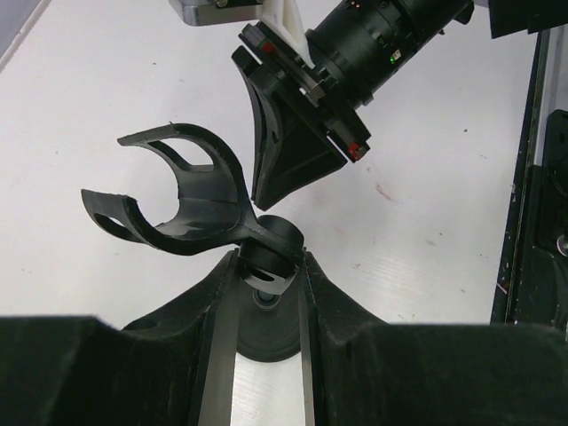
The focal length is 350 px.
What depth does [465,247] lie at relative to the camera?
16.48 inches

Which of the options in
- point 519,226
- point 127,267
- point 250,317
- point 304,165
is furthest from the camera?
point 519,226

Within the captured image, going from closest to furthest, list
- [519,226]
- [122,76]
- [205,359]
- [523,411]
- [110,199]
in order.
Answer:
[523,411], [205,359], [110,199], [519,226], [122,76]

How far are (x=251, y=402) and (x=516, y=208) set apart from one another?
395 mm

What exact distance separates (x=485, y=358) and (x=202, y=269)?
0.394 metres

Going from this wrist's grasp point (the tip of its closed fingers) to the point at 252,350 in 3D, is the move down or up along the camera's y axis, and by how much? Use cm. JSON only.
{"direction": "down", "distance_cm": 12.3}

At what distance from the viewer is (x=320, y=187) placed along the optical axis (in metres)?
0.437

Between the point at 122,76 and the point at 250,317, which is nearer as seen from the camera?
the point at 250,317

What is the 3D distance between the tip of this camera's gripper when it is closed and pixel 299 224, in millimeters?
275

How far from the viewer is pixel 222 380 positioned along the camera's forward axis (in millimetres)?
90

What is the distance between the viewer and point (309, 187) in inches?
17.17

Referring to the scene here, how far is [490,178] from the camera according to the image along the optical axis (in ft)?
1.460

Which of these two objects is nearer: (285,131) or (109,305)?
(285,131)

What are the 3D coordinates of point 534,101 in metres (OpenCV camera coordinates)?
(0.348, -0.162, 0.481)

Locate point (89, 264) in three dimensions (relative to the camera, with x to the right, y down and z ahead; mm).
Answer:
(-231, 56, 404)

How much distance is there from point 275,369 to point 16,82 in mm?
513

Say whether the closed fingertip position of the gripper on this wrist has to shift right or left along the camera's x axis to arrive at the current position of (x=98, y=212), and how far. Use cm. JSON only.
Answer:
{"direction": "left", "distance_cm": 5.7}

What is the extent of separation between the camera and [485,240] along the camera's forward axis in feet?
1.383

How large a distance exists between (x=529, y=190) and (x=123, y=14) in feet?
2.025

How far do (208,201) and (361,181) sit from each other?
1.109ft

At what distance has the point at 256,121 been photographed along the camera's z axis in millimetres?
249

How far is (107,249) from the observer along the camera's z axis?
41.0 centimetres

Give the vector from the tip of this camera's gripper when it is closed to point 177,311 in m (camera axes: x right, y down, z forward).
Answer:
(-0.020, 0.004, -0.065)

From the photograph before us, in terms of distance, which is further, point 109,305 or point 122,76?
point 122,76

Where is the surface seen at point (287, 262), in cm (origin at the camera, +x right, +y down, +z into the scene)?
(0.1, 1.7, 13.0)

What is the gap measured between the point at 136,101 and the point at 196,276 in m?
0.254

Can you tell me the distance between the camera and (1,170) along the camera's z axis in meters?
0.436
